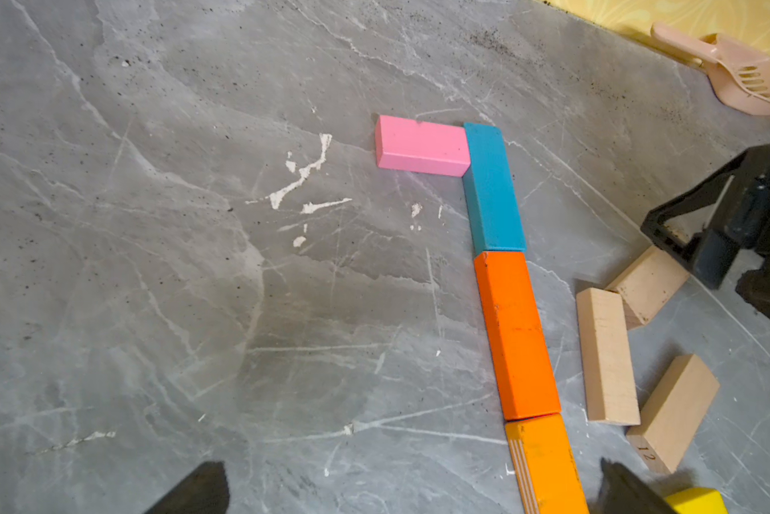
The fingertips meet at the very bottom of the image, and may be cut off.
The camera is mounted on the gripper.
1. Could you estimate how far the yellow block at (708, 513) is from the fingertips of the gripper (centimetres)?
The fingertips are 21.6 centimetres from the yellow block at (708, 513).
